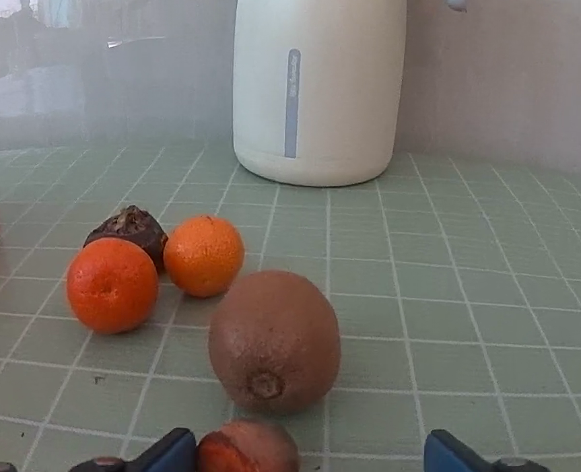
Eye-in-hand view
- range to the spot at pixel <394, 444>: 7 in
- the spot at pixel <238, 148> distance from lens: 15 in
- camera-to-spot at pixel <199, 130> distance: 19 in
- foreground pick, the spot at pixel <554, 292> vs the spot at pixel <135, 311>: the spot at pixel <135, 311>
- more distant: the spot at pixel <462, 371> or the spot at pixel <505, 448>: the spot at pixel <462, 371>
